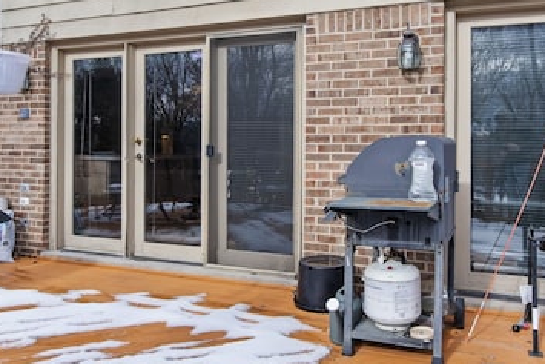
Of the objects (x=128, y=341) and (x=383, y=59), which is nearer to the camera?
(x=128, y=341)

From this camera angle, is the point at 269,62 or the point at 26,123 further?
the point at 26,123

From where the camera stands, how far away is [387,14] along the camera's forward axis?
3.52 meters

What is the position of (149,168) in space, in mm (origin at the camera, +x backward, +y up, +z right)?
(-4719, 128, -1065)

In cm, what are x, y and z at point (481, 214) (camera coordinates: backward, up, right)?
(-344, -21, 139)

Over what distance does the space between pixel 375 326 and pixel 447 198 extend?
30.8 inches

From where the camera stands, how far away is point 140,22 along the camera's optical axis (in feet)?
14.8

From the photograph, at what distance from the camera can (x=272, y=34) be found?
13.3 ft

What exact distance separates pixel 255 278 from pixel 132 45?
2327 millimetres

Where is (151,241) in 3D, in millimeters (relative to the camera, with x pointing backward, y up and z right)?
(-4756, -516, -1050)

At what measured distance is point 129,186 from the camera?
476cm

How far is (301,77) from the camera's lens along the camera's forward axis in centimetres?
393

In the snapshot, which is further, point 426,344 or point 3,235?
point 3,235

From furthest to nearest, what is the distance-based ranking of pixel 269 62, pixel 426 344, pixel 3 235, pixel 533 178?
pixel 3 235
pixel 269 62
pixel 533 178
pixel 426 344

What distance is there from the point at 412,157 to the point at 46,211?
148 inches

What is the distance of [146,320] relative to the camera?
10.9 feet

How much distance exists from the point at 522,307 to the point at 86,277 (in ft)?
10.7

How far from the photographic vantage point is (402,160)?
9.05 feet

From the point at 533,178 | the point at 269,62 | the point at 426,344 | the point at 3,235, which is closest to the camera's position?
the point at 426,344

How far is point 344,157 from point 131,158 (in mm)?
2052

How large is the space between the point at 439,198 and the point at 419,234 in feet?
0.66

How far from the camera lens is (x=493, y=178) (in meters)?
3.39

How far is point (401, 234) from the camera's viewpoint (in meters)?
2.63
